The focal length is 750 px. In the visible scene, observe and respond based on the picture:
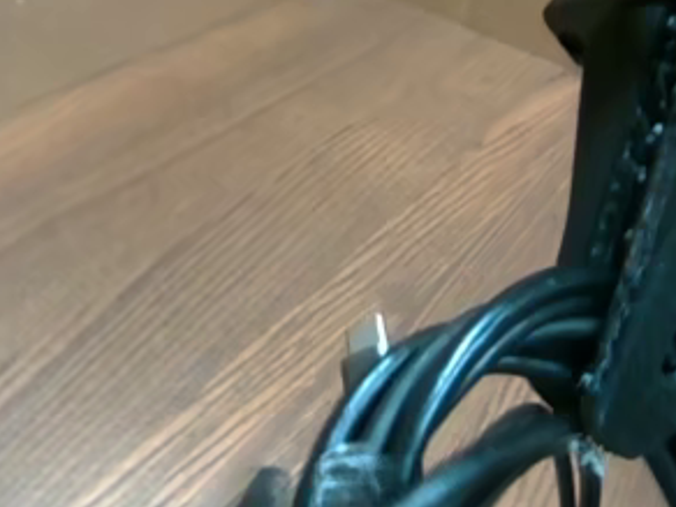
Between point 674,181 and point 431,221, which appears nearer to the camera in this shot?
point 674,181

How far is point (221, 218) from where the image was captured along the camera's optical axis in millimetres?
672

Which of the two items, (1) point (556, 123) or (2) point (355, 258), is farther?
(1) point (556, 123)

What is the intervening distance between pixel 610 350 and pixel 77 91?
2.509ft

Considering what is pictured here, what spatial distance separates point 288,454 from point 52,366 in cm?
17.9

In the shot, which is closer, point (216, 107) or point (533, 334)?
point (533, 334)

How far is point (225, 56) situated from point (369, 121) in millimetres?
204

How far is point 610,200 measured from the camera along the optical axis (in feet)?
0.46

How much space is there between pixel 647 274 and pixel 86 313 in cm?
50.5

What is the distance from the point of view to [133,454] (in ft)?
1.59

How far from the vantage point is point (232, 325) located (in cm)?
58.2

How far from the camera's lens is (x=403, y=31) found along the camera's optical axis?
1015 millimetres

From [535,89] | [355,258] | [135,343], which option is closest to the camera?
[135,343]

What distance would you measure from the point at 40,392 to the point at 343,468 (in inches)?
18.37

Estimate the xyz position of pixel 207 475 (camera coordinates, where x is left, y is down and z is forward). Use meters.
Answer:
(0.085, 0.143, 0.483)

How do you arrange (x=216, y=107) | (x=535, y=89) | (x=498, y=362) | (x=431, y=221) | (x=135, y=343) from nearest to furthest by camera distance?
1. (x=498, y=362)
2. (x=135, y=343)
3. (x=431, y=221)
4. (x=216, y=107)
5. (x=535, y=89)

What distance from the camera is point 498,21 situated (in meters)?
1.02

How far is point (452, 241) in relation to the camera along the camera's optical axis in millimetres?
697

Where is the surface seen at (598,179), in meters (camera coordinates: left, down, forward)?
(-0.049, -0.014, 0.143)

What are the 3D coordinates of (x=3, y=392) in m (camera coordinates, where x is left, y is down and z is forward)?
(0.228, 0.094, 0.504)

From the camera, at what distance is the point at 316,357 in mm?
570

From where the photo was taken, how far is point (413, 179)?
0.76 meters

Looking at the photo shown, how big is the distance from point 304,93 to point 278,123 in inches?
2.90
